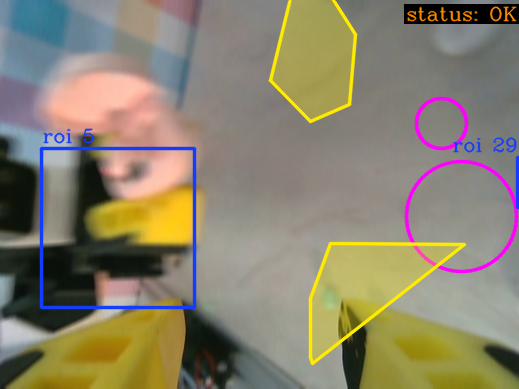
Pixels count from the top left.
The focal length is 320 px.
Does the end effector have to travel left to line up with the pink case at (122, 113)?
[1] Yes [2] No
1

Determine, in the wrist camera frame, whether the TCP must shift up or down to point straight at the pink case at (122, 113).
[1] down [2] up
2

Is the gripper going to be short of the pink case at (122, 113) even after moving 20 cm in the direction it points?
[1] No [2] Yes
1

